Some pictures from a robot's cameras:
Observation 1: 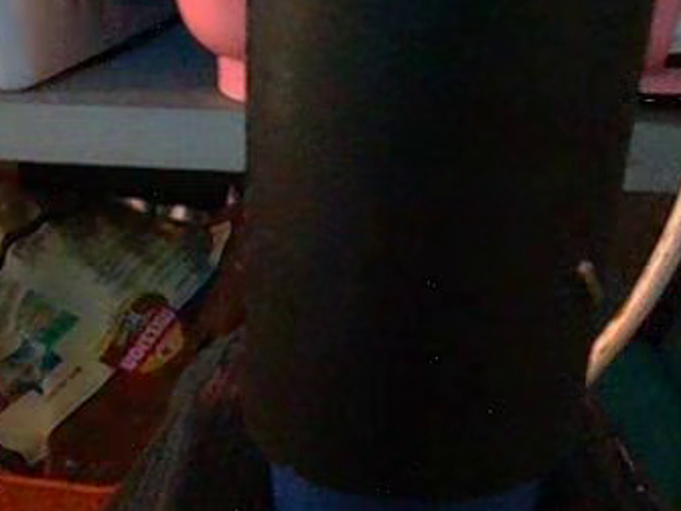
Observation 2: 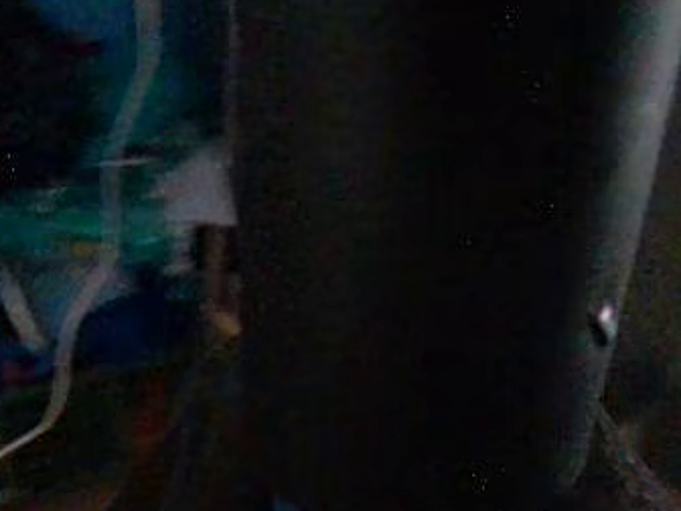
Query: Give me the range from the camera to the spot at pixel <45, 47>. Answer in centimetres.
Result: 82.1
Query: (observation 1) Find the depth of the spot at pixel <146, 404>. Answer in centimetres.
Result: 42.8
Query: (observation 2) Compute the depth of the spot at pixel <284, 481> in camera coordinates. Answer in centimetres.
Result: 6.0
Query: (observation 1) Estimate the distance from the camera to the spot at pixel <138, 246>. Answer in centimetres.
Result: 51.1
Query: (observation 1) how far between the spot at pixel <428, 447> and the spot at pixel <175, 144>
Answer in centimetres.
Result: 24.6
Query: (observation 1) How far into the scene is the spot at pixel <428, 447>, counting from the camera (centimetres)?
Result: 5.4
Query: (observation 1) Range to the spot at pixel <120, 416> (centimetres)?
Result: 42.4
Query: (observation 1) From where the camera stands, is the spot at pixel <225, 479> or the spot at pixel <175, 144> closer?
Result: spot at pixel <225, 479>
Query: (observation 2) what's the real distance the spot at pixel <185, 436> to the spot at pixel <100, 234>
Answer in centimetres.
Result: 79.7
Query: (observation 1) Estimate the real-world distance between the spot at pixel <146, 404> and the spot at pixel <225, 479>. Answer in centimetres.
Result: 38.2
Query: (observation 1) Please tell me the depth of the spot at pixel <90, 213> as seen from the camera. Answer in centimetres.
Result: 54.2
